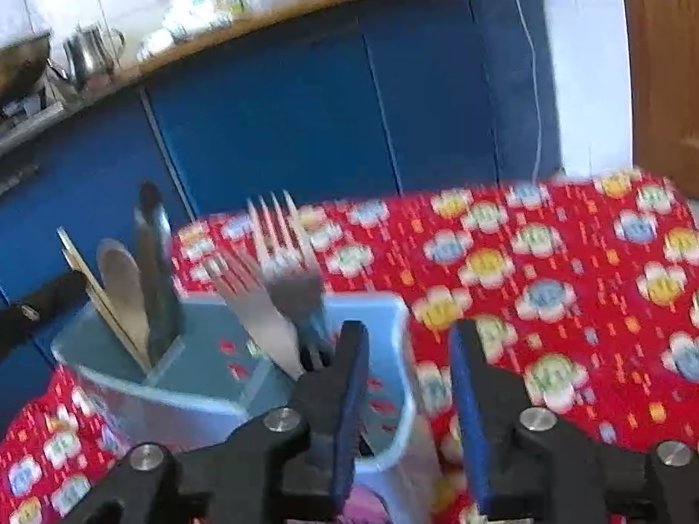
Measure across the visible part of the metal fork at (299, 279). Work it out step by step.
Physical size ≈ 2.4 cm
Opposite edges: (267, 290), (321, 273)
Size in pixels = sqrt((321 - 267)^2 + (290 - 273)^2) = 57 px
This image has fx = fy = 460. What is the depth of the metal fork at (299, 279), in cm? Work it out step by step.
Distance from the camera = focal length * physical size / size in pixels = 460 * 2.4 / 57 = 19.4 cm
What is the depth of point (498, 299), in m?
0.316
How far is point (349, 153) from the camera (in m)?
0.971
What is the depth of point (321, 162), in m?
0.925
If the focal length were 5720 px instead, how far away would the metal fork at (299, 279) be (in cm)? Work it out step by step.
Distance from the camera = focal length * physical size / size in pixels = 5720 * 2.4 / 57 = 240.8 cm
